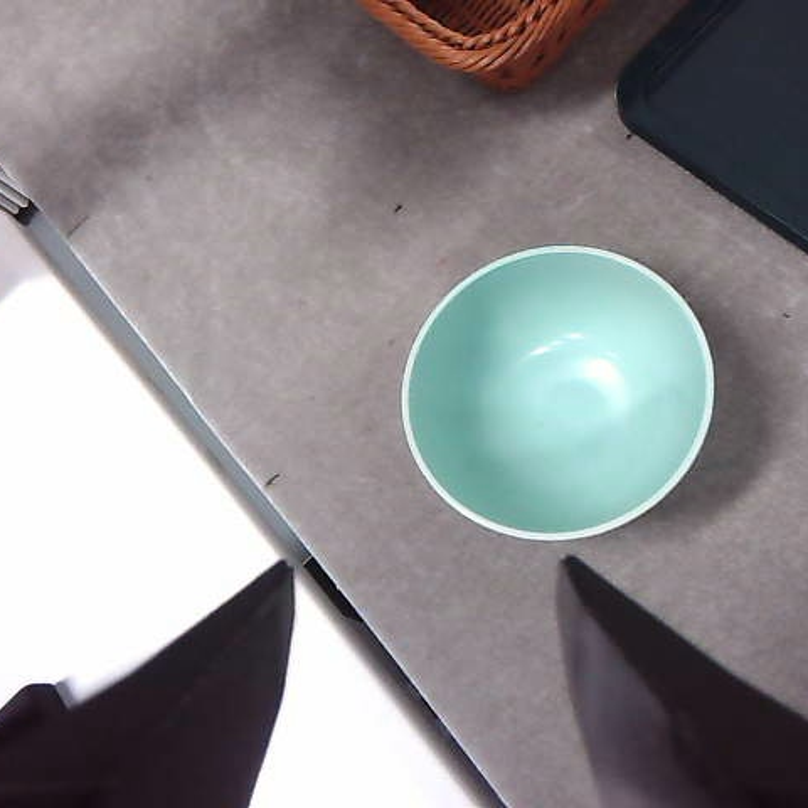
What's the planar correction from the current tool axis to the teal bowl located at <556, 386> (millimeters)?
Go 61 millimeters to the right and 47 millimeters down.
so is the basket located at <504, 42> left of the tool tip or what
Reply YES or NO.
NO
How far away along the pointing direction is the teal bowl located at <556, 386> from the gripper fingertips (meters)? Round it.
Estimated 0.22 meters.
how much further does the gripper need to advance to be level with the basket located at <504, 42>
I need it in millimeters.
274 millimeters or so.
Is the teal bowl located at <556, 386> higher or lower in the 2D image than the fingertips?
In the 2D image, the teal bowl located at <556, 386> appears higher than the fingertips.
